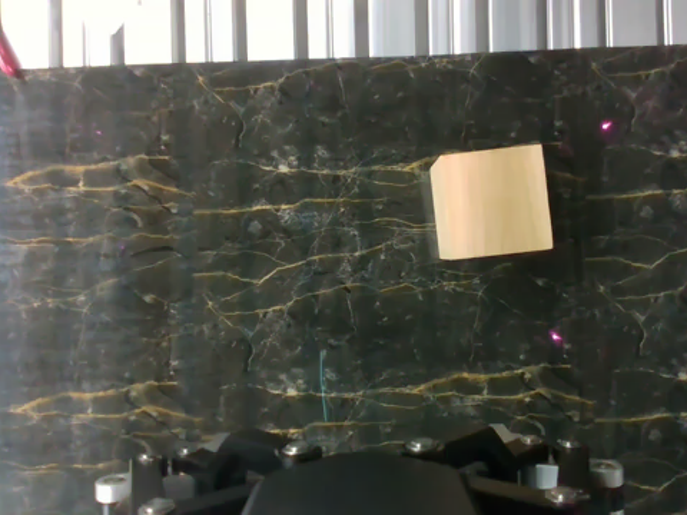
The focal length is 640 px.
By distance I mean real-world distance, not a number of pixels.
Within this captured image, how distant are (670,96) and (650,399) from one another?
0.654 ft

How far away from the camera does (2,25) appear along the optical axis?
42.8cm

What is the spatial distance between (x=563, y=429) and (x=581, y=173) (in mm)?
168

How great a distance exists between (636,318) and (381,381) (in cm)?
17.2

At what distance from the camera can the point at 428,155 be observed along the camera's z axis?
0.421m

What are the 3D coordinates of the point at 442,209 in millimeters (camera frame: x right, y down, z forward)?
(61, -29, 390)

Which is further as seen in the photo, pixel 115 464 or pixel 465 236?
pixel 115 464

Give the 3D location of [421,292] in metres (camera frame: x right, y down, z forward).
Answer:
(0.051, 0.023, 0.422)

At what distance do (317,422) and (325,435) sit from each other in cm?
1.0

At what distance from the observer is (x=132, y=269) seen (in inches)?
16.79

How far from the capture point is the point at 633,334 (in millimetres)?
418

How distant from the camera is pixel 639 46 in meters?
0.417

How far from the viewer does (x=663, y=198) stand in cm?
41.7

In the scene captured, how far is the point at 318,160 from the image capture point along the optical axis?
42.3cm

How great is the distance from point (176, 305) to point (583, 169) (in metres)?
0.280

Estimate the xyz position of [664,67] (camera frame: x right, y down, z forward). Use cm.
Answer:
(21.1, -12.4, 41.6)

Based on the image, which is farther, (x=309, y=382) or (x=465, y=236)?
(x=309, y=382)

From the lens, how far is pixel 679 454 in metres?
0.417

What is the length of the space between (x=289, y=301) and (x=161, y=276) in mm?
85

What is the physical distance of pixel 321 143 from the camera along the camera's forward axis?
1.387ft
